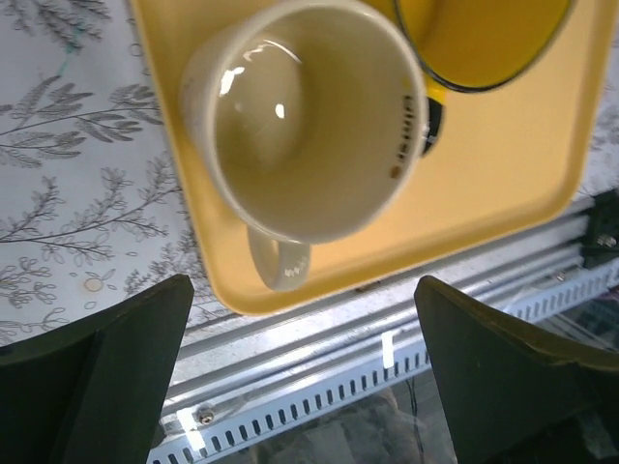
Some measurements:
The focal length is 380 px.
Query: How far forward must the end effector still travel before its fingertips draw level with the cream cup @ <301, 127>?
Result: 103 mm ahead.
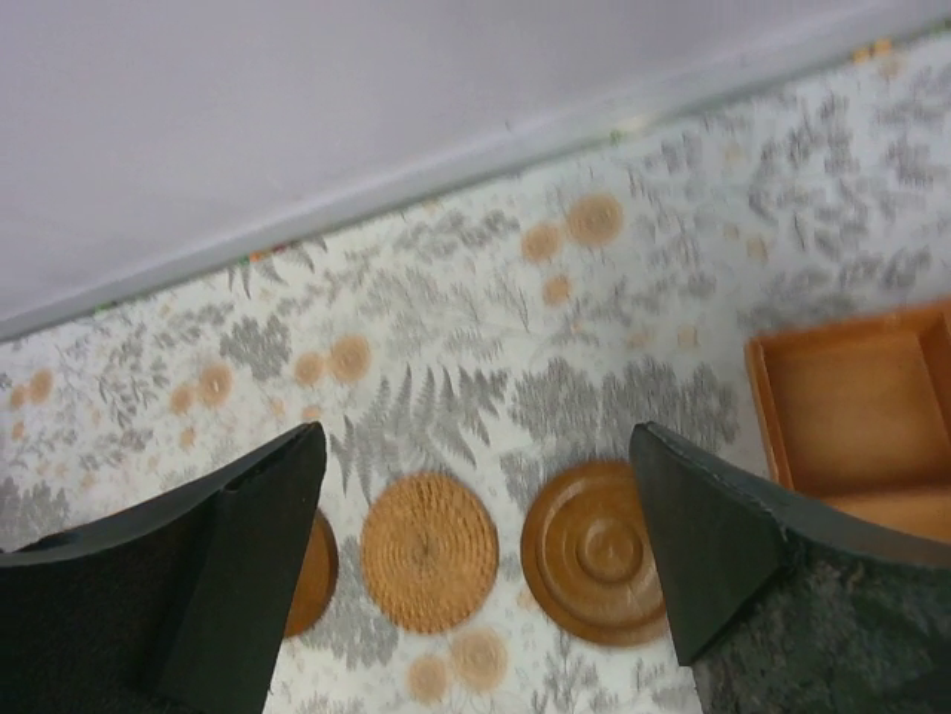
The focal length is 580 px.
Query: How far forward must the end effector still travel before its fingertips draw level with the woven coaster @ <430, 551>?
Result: 76 mm ahead.
